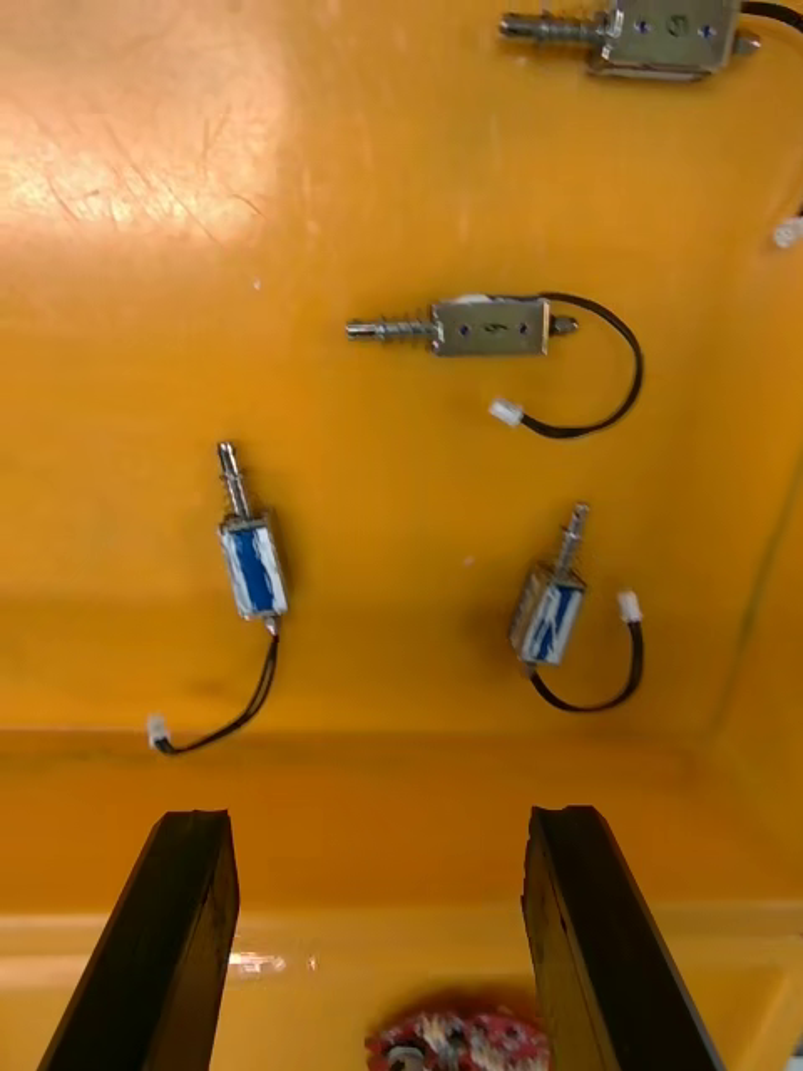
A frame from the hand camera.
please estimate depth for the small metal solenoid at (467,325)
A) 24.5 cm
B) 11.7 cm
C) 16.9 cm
C

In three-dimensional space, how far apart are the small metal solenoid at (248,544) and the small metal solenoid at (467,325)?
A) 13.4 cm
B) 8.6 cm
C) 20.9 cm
B

